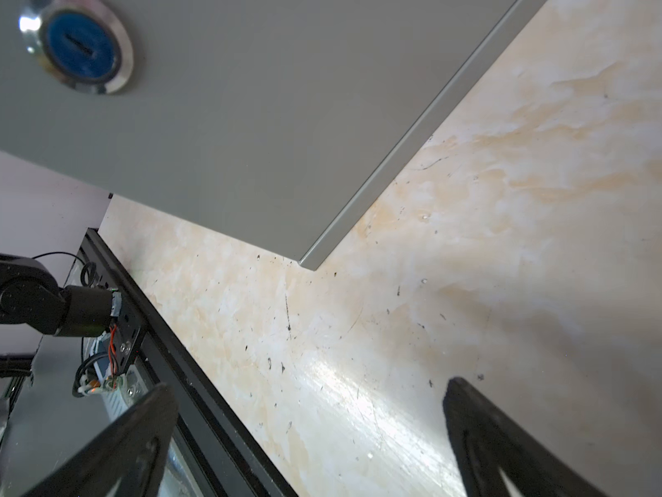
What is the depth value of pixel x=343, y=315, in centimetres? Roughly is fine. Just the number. 20
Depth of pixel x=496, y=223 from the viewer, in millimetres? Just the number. 167
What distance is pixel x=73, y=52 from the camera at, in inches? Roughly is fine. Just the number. 3
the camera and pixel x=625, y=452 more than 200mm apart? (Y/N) N
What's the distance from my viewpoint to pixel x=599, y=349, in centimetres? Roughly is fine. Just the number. 14
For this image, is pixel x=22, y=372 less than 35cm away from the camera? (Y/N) N
